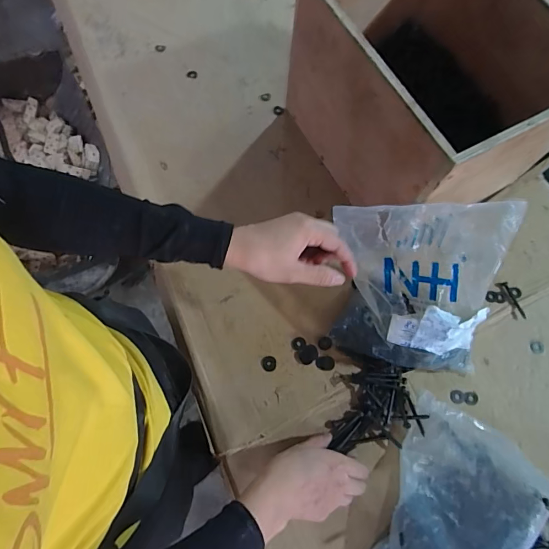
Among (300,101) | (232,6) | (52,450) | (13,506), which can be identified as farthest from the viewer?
(232,6)

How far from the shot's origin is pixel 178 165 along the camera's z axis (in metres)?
0.648

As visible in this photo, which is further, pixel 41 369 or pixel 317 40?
pixel 317 40

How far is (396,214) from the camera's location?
47.2 cm

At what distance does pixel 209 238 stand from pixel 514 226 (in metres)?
0.354

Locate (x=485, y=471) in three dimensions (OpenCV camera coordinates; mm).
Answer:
(259, 242, 476)

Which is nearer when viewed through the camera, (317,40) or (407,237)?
(407,237)

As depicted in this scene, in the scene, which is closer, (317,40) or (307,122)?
(317,40)

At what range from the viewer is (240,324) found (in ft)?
1.859

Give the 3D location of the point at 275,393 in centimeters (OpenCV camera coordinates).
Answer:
(0.2, 16.5, 53.7)

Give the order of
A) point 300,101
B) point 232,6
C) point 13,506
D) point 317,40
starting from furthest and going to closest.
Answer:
point 232,6, point 300,101, point 317,40, point 13,506

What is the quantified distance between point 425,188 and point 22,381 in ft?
1.389

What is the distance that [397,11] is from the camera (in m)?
0.579

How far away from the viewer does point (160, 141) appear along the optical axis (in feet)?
2.124

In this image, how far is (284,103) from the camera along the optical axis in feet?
2.302

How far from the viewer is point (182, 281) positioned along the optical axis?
1.906ft

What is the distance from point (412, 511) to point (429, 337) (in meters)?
0.214

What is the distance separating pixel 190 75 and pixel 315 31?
286 millimetres

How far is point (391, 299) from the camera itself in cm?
49.2

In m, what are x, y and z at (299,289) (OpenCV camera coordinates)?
(0.037, 0.022, 0.589)

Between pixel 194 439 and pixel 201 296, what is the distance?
26.31 inches

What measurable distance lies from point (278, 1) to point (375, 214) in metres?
0.573

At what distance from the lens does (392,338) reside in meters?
0.502
